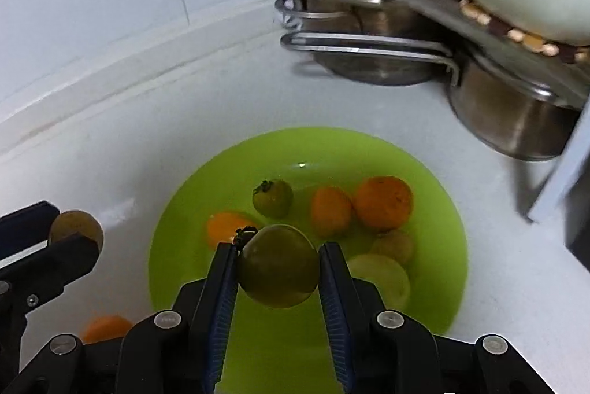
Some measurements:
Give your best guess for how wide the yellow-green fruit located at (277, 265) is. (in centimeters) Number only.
2.7
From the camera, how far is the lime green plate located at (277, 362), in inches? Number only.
7.2
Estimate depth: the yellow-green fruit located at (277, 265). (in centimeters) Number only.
10.7
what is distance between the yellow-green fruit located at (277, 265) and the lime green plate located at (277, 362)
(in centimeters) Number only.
11.5
